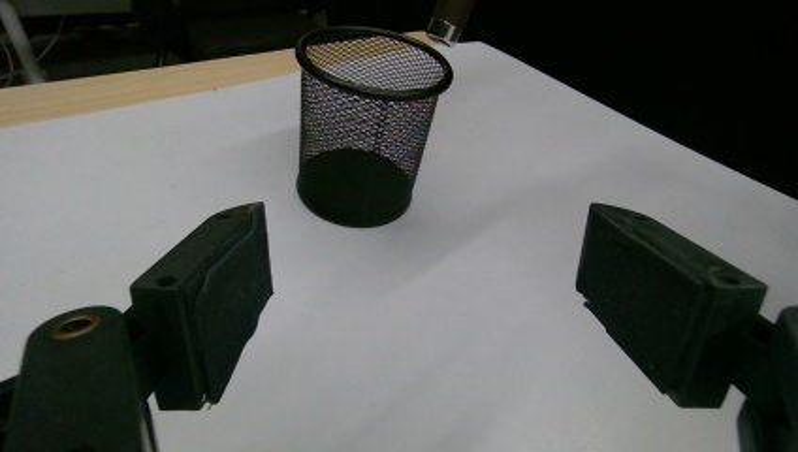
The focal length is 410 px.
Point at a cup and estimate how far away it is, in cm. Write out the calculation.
Position in the image: (375, 74)
Edges: (374, 29), (374, 225)
Span in pixels = 225 - 29 = 196 px
Physical span ~ 12.6 cm
Depth = focal length * physical span / span in pixels = 410 * 12.6 / 196 = 26.4 cm
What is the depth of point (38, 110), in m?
0.328
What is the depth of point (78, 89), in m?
0.359
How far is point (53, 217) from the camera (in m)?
0.232
